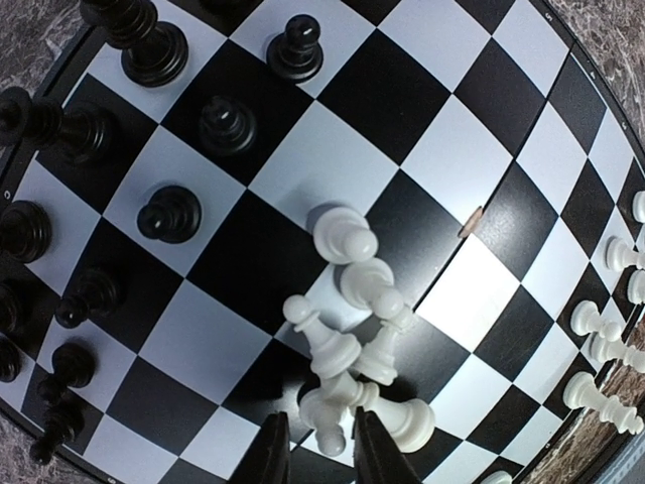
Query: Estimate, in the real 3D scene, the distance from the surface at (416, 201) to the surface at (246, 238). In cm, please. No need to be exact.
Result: Roughly 5 centimetres
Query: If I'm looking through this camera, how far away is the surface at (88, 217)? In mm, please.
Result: Roughly 87 millimetres
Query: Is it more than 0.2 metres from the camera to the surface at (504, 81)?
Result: No
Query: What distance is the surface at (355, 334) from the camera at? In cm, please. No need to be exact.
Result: Roughly 10 centimetres
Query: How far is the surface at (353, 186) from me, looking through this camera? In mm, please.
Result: Roughly 97 millimetres
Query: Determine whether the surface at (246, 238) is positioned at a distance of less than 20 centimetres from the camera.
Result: Yes
